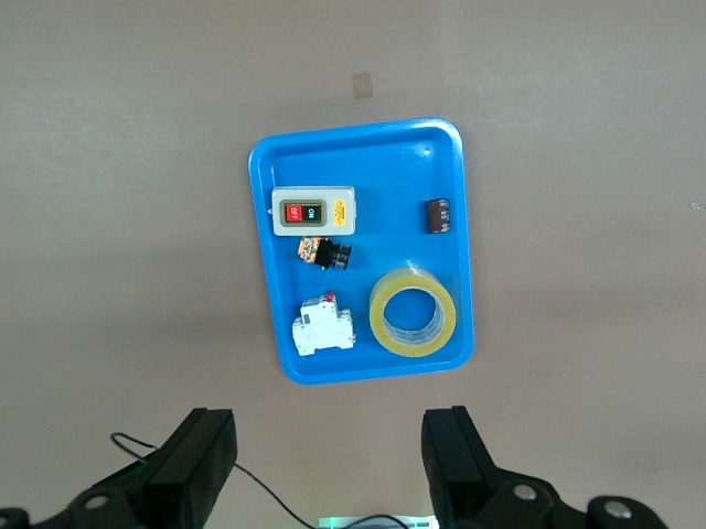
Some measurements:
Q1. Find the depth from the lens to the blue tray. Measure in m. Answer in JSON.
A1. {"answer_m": 0.531}

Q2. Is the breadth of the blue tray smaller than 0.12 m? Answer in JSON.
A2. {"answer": false}

